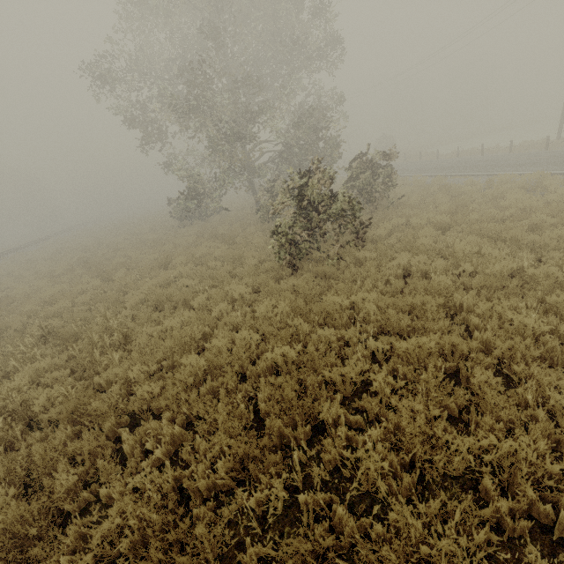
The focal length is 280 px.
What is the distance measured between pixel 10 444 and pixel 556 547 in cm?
760

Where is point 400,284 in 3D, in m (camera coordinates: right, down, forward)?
(2.82, 0.05, 6.71)

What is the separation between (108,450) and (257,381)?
236 centimetres

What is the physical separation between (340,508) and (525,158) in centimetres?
2384

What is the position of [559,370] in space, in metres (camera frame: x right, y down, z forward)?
(3.93, 1.26, 4.00)

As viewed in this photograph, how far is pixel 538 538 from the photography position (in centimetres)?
263

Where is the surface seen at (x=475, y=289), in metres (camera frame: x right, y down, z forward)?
(4.35, 0.17, 6.34)

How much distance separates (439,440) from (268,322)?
4038 mm

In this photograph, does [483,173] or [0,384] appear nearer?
[0,384]

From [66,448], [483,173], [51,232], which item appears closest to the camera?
[66,448]

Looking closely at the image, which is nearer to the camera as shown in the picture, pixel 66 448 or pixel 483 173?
pixel 66 448

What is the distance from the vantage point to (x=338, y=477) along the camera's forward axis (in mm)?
3479

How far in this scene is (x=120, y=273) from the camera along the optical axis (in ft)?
42.1

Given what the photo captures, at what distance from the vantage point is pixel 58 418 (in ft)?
16.7

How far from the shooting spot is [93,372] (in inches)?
247

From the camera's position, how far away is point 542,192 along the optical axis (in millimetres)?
11781

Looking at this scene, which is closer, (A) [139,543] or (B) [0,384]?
(A) [139,543]

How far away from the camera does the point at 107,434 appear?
4625mm

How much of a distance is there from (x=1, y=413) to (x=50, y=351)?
2307mm

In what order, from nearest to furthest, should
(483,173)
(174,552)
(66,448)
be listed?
(174,552)
(66,448)
(483,173)

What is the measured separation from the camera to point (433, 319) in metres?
5.48

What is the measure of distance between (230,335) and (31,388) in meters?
4.37
